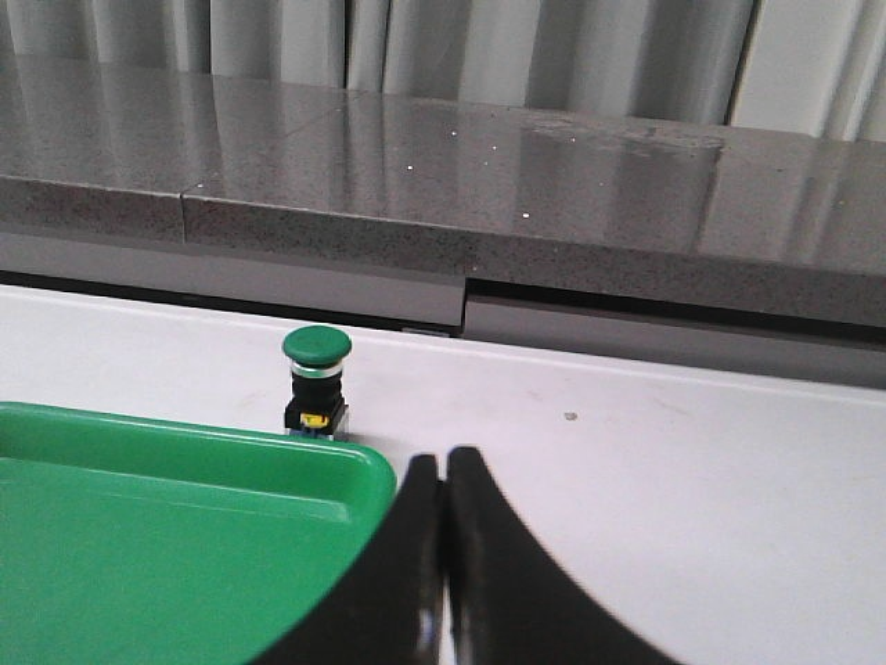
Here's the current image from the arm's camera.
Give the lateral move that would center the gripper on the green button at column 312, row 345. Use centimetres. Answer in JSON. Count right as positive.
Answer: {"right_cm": -7.5}
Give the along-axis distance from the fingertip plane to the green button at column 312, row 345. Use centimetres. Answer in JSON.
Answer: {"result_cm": 24.9}
